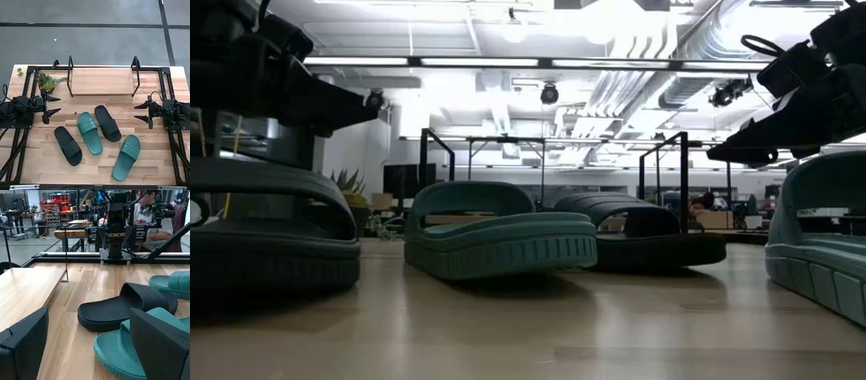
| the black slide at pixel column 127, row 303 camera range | 404 mm |
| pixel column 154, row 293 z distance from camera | 394 mm |
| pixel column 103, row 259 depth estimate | 752 mm |
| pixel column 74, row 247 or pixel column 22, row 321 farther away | pixel column 74, row 247 |
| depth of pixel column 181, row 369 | 64 mm |
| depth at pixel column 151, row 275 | 637 mm |
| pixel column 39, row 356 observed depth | 85 mm |
